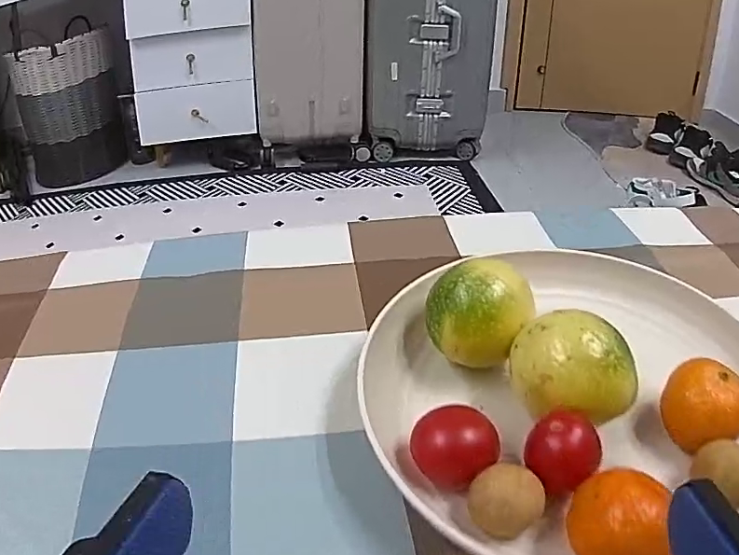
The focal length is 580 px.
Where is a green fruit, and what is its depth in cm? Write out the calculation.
Pixel: (478, 306)
Edge pixels: (446, 357), (506, 263)
Apparent span = √((506 - 446)² + (357 - 263)²) = 112 px
True span ≈ 6.3 cm
Distance = focal length · true span / apparent span = 580 · 6.3 / 112 = 32.6 cm
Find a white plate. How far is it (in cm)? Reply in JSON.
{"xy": [669, 323], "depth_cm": 37.0}
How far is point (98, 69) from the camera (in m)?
1.715
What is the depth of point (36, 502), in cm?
24.1
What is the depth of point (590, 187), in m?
1.974
